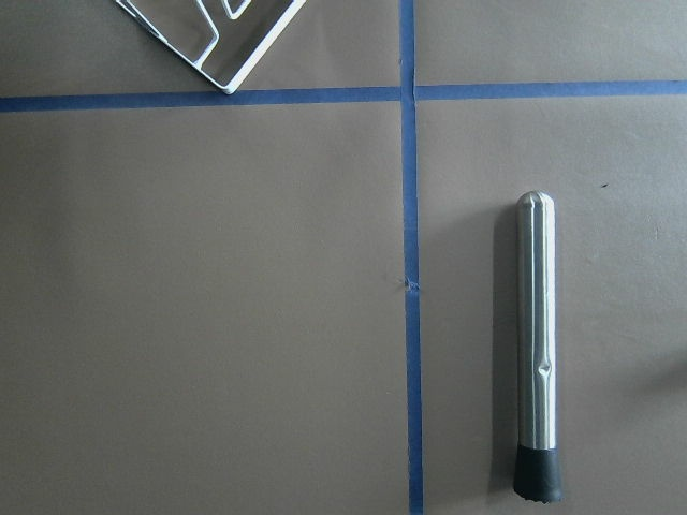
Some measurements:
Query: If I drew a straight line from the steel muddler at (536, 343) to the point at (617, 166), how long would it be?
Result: 137 millimeters
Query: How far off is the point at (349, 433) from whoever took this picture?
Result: 356 millimeters
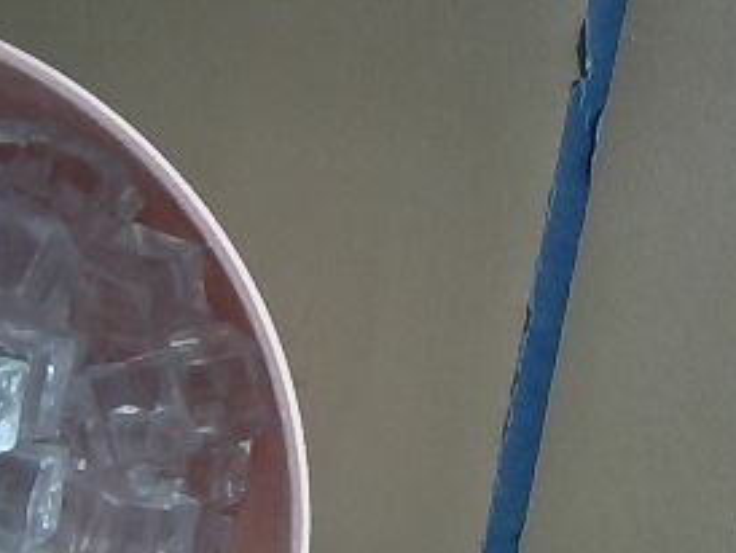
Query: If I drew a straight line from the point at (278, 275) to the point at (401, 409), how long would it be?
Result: 50 millimeters
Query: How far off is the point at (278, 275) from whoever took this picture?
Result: 341 millimeters
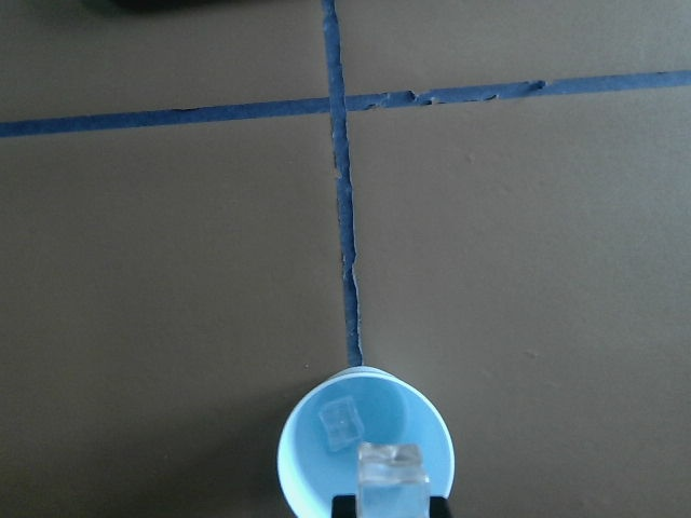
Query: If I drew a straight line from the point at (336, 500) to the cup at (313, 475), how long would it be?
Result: 128 millimeters
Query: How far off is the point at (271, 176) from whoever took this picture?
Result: 312 millimeters
